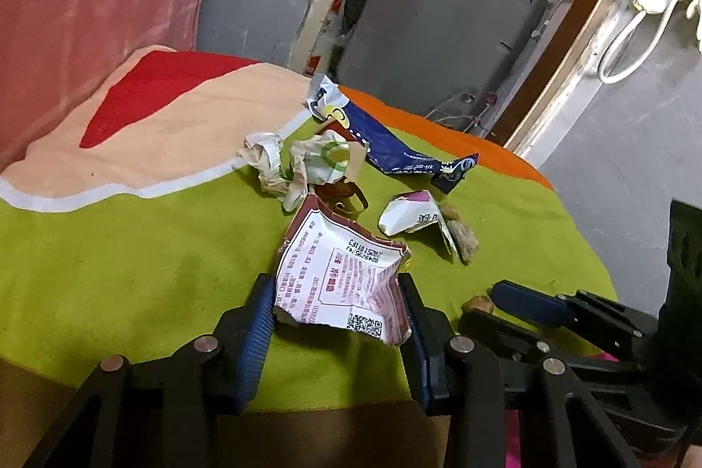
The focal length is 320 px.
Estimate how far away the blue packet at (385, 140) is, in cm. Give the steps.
Actual size ≈ 12.7 cm
Edges: (306, 100), (461, 179)
Apparent size = √((461 - 306)² + (179 - 100)²) = 174 px
Distance = focal length × actual size / apparent size = 320 × 12.7 / 174 = 23.4 cm
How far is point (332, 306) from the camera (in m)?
0.109
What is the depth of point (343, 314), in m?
0.107
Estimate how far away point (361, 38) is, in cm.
127.2
